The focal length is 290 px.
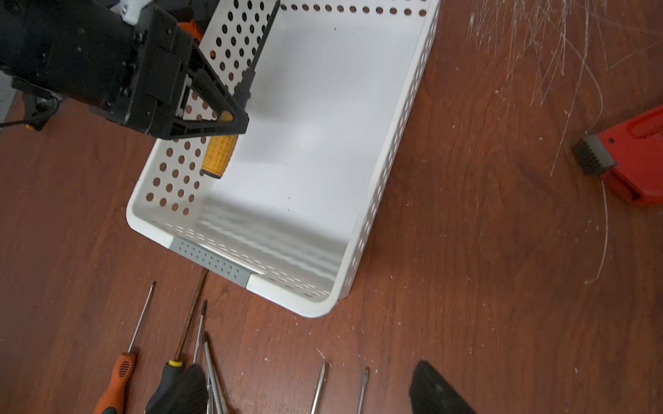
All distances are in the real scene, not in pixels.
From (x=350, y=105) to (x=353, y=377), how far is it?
0.796ft

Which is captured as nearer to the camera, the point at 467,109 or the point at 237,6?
the point at 467,109

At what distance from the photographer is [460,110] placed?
0.282 metres

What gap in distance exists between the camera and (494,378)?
0.222 m

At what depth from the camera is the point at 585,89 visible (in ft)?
0.857

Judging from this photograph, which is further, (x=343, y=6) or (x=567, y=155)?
(x=343, y=6)

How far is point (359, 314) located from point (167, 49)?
0.232 meters

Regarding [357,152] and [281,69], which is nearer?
[357,152]

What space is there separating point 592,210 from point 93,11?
35.3 centimetres

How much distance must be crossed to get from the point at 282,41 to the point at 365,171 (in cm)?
19.3

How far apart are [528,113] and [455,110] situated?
5.8 cm

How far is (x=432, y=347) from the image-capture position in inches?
9.33

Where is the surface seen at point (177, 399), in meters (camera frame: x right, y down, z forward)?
(-0.041, 0.048, 0.073)

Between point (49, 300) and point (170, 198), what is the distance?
247 mm

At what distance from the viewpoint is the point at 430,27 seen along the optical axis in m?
0.226

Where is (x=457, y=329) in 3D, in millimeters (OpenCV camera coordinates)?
(98, 91, 236)

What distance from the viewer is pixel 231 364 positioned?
27.3 centimetres

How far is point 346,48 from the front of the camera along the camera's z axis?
12.92 inches

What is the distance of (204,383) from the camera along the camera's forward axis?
90 mm

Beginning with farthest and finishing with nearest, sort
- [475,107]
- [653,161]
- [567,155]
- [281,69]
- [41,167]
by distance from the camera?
1. [41,167]
2. [281,69]
3. [475,107]
4. [567,155]
5. [653,161]

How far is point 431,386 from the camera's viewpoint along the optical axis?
8.0 cm

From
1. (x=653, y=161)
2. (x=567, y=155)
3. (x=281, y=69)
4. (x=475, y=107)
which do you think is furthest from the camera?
(x=281, y=69)

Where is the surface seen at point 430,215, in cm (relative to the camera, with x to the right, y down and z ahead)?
(8.6, 0.7, 26.4)
